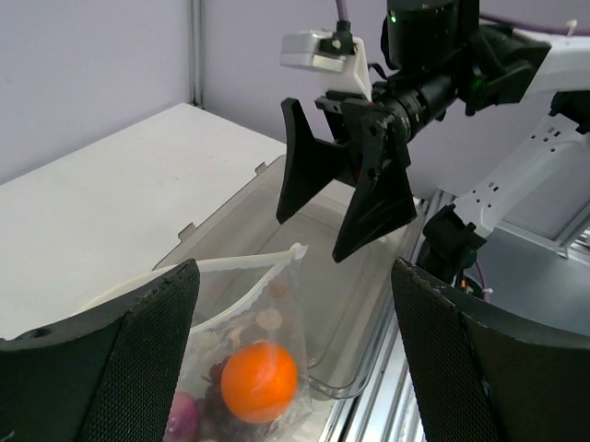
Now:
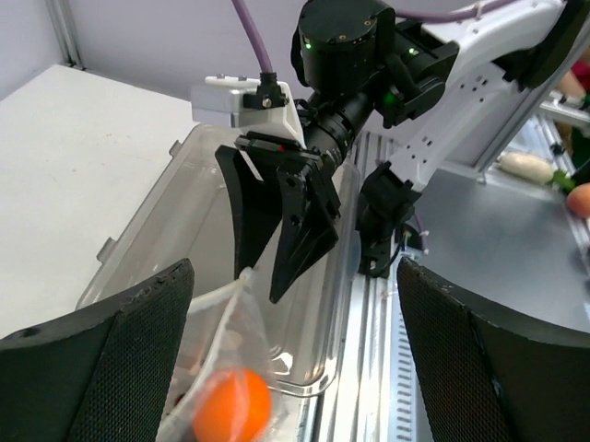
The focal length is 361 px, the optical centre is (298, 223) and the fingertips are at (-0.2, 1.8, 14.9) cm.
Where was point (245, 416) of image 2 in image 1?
[270, 379]
